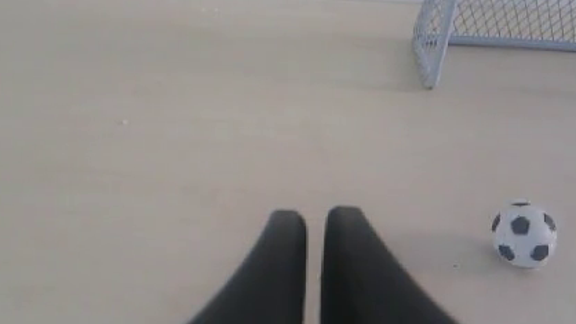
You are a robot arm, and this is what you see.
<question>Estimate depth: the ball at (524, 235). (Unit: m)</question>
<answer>0.369 meters</answer>
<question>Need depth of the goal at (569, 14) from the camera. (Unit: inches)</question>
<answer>25.6 inches</answer>
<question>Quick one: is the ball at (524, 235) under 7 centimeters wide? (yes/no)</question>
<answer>Yes</answer>
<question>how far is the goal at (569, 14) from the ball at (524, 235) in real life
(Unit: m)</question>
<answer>0.348 meters</answer>
